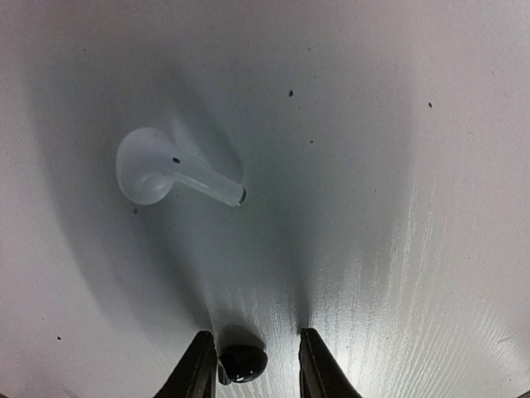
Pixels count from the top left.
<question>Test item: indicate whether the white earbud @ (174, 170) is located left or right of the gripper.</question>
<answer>Left.</answer>
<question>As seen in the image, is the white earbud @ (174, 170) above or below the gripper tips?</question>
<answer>Above.</answer>
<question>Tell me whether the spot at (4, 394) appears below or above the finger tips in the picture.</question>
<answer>Below.</answer>
